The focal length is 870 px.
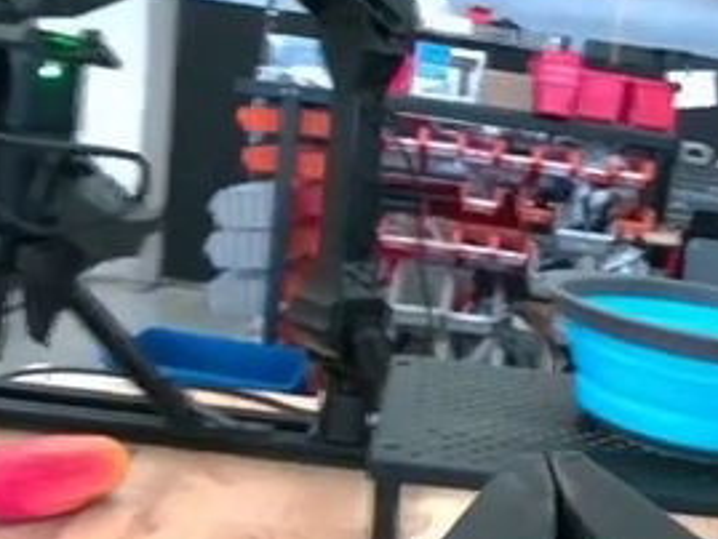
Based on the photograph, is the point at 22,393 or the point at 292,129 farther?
the point at 292,129

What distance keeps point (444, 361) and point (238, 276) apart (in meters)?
2.888

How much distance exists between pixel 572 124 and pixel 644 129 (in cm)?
22.2

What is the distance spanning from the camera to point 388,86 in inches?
28.79

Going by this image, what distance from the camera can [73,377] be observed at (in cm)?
98.0

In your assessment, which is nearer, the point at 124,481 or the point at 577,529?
the point at 577,529

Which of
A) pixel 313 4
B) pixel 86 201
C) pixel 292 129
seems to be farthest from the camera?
pixel 292 129

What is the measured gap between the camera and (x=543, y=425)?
538mm

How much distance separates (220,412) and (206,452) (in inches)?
2.98

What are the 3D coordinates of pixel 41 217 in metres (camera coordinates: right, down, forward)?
(-0.201, -0.032, 0.585)

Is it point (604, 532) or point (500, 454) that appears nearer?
point (604, 532)

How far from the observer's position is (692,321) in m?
0.626

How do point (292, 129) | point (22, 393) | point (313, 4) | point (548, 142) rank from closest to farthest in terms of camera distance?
point (313, 4) < point (22, 393) < point (548, 142) < point (292, 129)

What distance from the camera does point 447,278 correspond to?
2.786 meters

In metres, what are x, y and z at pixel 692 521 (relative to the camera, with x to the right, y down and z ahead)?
(0.303, 0.229, 0.741)

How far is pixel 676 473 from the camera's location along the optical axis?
479mm

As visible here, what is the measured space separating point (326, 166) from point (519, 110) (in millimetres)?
1988

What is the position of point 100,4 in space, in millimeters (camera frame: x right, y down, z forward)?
(-159, -165, 579)

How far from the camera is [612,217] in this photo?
2601 millimetres

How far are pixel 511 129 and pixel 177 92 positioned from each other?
8.115 ft

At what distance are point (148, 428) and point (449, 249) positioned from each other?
194.4 cm

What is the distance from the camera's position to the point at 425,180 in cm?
272.5

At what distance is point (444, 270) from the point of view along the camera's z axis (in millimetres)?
2764
